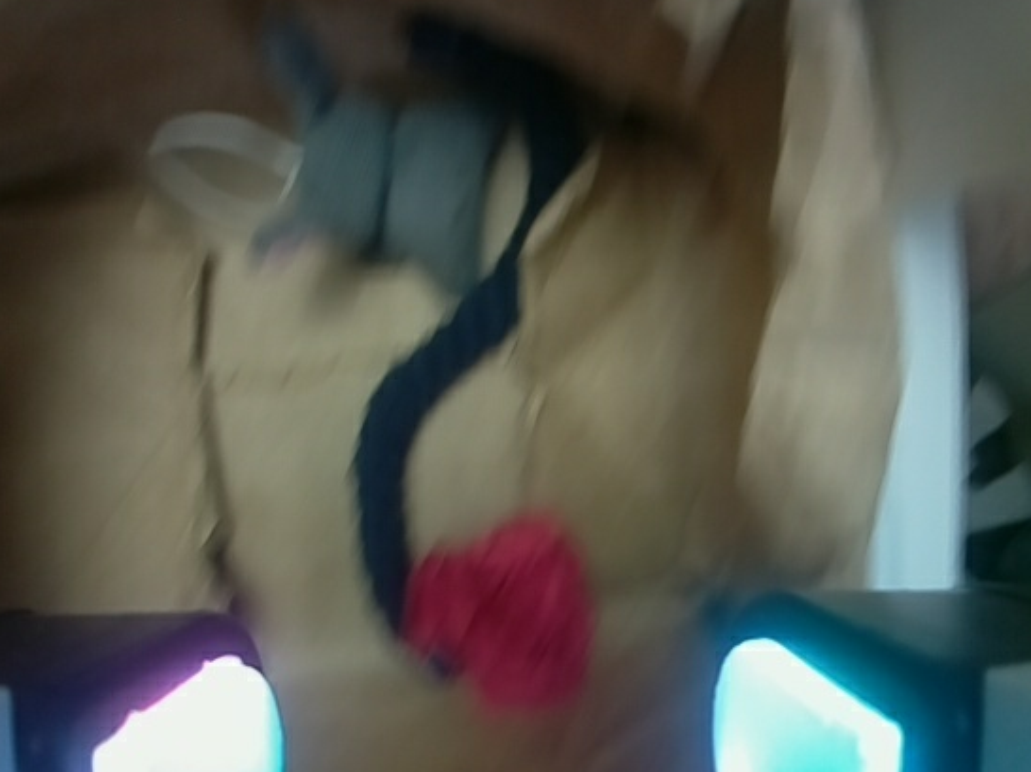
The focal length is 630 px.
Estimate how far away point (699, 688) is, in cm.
21.3
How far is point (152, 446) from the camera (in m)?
0.194
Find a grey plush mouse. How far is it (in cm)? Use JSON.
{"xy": [395, 168], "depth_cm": 16.6}
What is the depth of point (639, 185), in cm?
19.4
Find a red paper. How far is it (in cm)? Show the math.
Position in the image: (501, 604)
Edges: (405, 614), (591, 614)
Size in pixels = 591 - 405 = 186 px
True size: about 5.6 cm
Depth = focal length * true size / size in pixels = 630 * 5.6 / 186 = 19.0 cm
